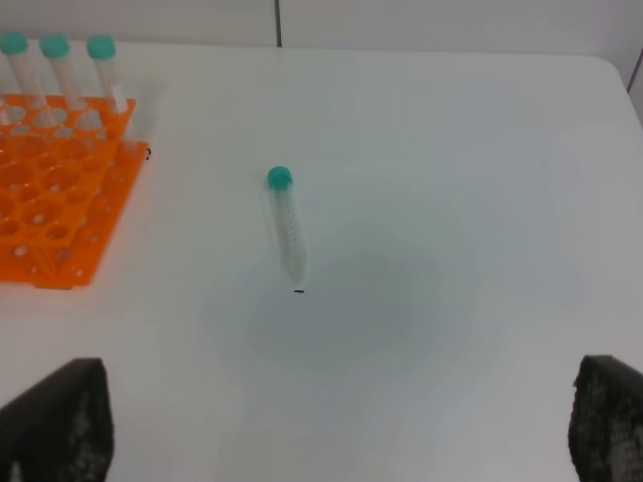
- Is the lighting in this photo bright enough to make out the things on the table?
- Yes, the scene is evenly lit and the things on the table are easy to see.
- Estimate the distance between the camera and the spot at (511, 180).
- 54.3 centimetres.
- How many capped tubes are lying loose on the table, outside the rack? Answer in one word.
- One
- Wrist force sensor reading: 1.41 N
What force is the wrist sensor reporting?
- The wrist sensor is reporting a force of 1.41 N.
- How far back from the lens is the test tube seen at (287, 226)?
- 50.4 centimetres.
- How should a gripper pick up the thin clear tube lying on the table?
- Grip it gently around its middle so the thin plastic isn't crushed.
